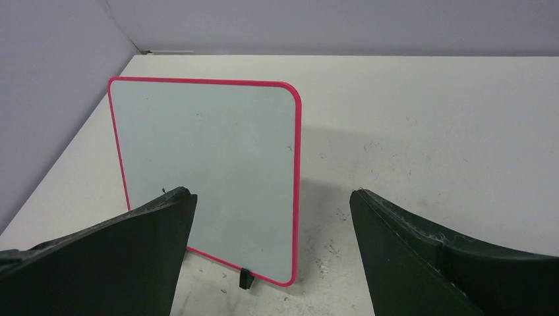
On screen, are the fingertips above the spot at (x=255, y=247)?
Yes.
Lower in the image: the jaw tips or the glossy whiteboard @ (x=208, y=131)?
The jaw tips are lower in the image.
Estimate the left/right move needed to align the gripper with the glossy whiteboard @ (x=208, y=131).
Just about 8.8 centimeters left.
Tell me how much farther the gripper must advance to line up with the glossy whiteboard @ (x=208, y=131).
18.9 centimeters forward.
